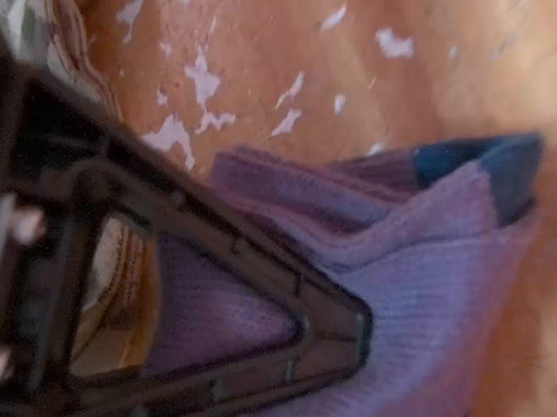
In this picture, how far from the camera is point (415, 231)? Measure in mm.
96
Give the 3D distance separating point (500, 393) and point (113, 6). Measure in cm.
17.5
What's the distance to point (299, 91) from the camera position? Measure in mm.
143
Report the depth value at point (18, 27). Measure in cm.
17.7
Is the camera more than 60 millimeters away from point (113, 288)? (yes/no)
yes
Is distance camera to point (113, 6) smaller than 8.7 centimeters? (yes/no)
no
